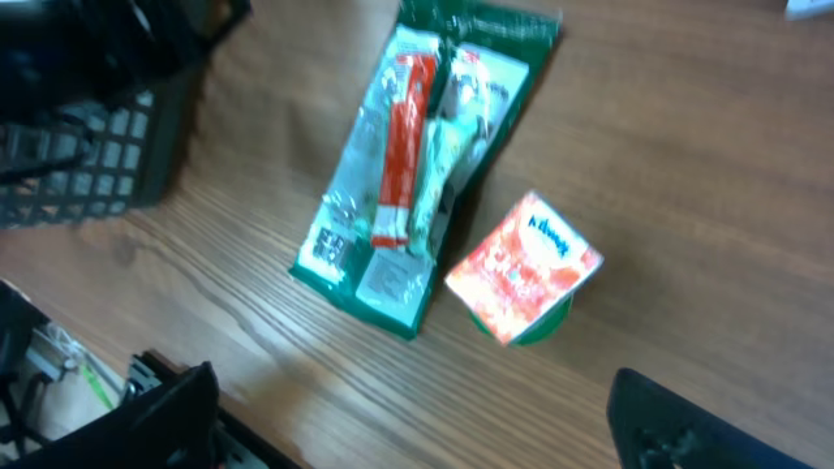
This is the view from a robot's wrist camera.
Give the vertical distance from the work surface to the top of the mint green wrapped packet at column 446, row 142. 0.045 m
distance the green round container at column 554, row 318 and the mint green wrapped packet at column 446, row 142 0.157 m
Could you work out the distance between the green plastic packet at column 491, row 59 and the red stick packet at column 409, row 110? 0.080 m
